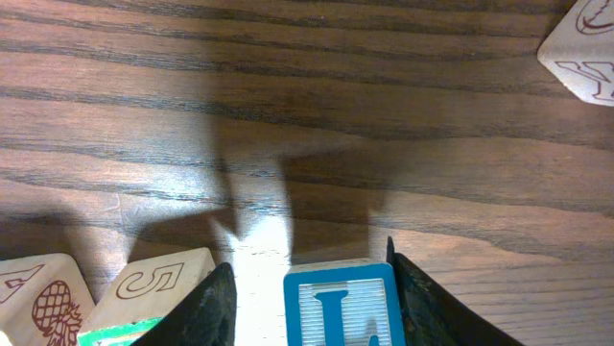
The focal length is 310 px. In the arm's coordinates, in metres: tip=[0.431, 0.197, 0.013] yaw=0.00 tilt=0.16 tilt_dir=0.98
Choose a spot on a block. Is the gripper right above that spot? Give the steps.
Block: pixel (45, 297)
Spot straight below the gripper: (303, 285)
Gap right in the image ≈ -0.076 m
Gap up in the image ≈ -0.002 m
Image right, in the arm's axes = (cos(yaw), sin(yaw)) = (cos(0.00), sin(0.00)) = (1.000, 0.000)
Image up, in the arm's axes = (-sin(yaw), cos(yaw)) = (0.000, 1.000)
Move = gap right * image right + gap up * image up = -0.076 * (1.000, 0.000) + (-0.002) * (0.000, 1.000) = (-0.076, -0.002) m
Target = tip + move = (0.431, 0.197) + (-0.076, -0.002) = (0.355, 0.195) m
Length of the move = sqrt((-0.076)^2 + (-0.002)^2) = 0.076 m
Lined up (within 0.02 m)? 0.076 >= 0.02, so no
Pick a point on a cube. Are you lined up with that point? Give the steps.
Cube: pixel (156, 280)
Spot straight below the gripper: (303, 285)
Gap right in the image ≈ -0.044 m
Gap up in the image ≈ 0.001 m
Image right, in the arm's axes = (cos(yaw), sin(yaw)) = (cos(0.00), sin(0.00)) = (1.000, 0.000)
Image up, in the arm's axes = (-sin(yaw), cos(yaw)) = (0.000, 1.000)
Move = gap right * image right + gap up * image up = -0.044 * (1.000, 0.000) + 0.001 * (0.000, 1.000) = (-0.044, 0.001) m
Target = tip + move = (0.431, 0.197) + (-0.044, 0.001) = (0.387, 0.198) m
Length of the move = sqrt((-0.044)^2 + 0.001^2) = 0.044 m
Lined up (within 0.02 m)? 0.044 >= 0.02, so no
